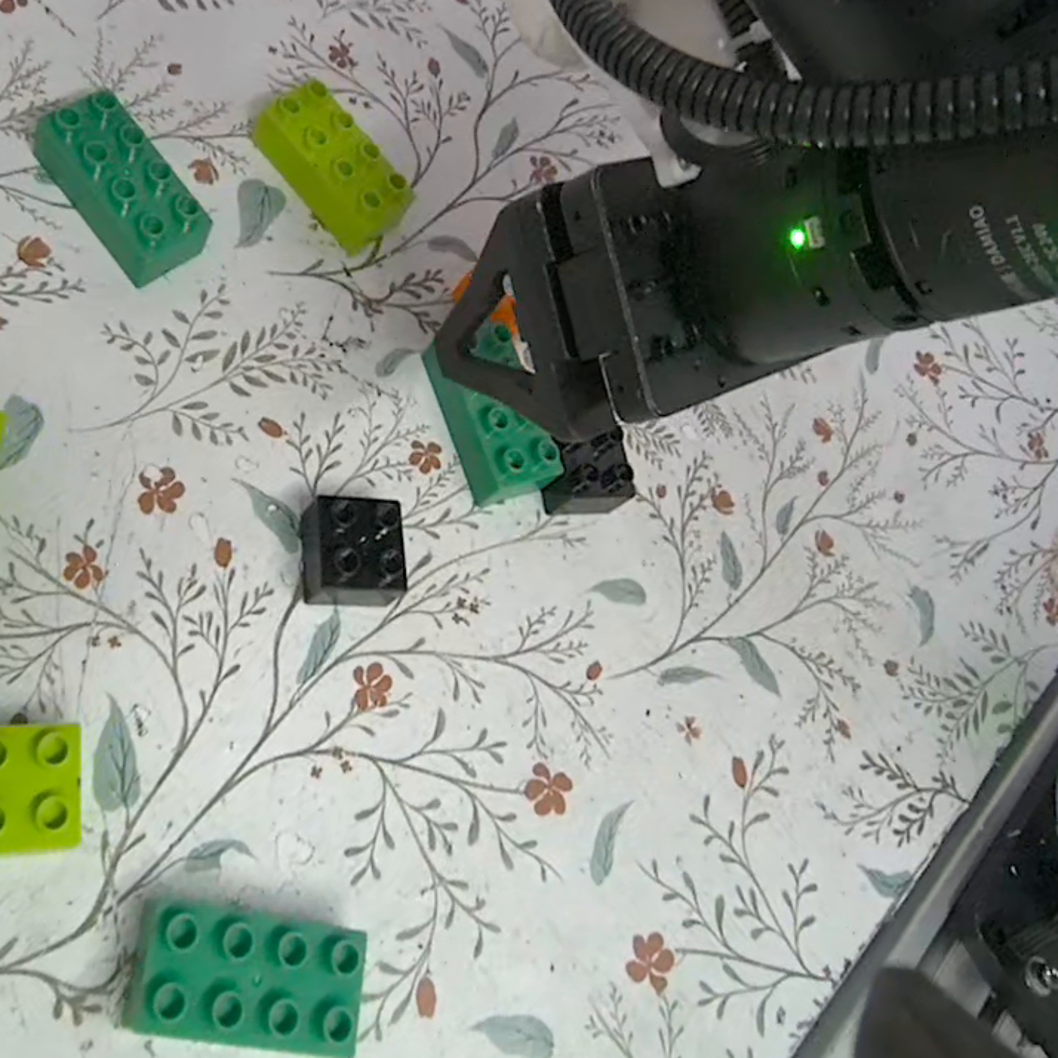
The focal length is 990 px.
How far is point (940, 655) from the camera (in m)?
0.468
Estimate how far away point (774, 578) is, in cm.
44.4
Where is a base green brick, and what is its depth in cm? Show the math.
Location: (97, 151)
Edge pixels: (61, 109), (180, 262)
Apparent span = sqrt((180 - 61)^2 + (262 - 109)^2) = 194 px
Physical span ≈ 6.6 cm
Distance from the camera = focal length * physical span / apparent span = 990 * 6.6 / 194 = 33.7 cm
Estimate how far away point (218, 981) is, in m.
0.278
